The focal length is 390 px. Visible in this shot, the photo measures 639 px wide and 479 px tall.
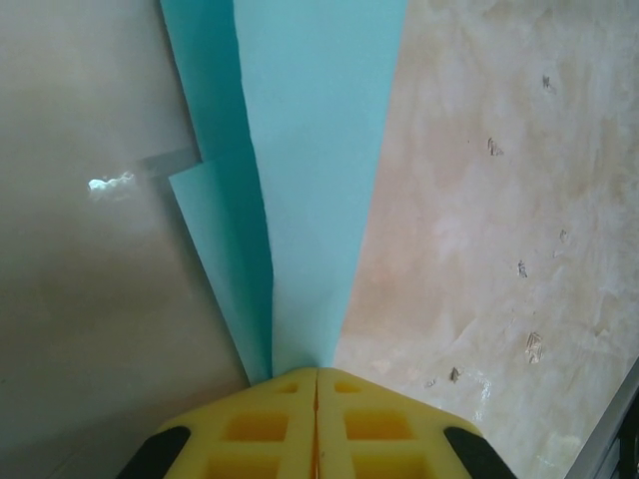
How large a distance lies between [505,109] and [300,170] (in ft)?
0.333

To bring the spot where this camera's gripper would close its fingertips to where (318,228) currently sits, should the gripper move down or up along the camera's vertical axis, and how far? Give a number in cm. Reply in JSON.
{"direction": "up", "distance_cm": 3.8}

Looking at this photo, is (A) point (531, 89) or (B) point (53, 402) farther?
(A) point (531, 89)

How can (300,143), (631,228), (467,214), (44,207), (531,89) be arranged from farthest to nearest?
(631,228)
(531,89)
(467,214)
(300,143)
(44,207)

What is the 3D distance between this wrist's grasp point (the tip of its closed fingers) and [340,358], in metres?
0.012

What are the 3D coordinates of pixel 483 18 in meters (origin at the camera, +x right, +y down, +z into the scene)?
(0.057, -0.075, 0.130)

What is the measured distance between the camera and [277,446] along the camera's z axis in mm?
58

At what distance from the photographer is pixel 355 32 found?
3.62 inches

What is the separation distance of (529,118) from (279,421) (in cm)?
15.2

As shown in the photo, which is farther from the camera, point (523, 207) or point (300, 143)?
point (523, 207)

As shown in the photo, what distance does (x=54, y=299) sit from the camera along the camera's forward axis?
0.201 feet

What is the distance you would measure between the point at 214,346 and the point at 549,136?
16.8 cm

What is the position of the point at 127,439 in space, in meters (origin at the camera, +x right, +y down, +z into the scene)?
(-0.034, 0.035, 0.070)

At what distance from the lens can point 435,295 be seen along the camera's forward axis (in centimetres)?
12.7

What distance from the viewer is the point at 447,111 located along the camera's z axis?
0.122 metres

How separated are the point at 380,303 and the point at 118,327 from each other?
6.8 centimetres

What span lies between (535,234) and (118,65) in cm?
16.9

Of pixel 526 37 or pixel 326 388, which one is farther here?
pixel 526 37

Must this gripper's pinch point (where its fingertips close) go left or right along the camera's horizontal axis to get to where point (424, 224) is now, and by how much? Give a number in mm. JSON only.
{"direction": "right", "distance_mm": 33}

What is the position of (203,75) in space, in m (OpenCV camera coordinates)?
(-0.020, -0.030, 0.070)

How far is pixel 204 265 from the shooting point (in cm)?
7.4

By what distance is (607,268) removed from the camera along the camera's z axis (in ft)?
0.796

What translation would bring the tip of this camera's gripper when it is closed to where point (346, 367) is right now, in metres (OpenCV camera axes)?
(0.008, -0.001, 0.010)

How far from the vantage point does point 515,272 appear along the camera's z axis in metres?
0.162

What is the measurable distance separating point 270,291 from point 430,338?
0.068m

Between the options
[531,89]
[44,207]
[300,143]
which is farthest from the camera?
[531,89]

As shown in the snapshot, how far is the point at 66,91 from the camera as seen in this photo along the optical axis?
2.35 inches
